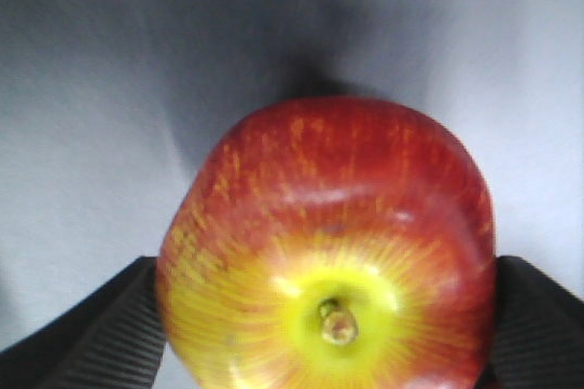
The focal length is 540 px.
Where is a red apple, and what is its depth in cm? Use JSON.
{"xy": [325, 272], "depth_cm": 9.9}
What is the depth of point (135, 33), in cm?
14.9
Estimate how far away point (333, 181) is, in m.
0.098
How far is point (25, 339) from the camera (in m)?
0.089
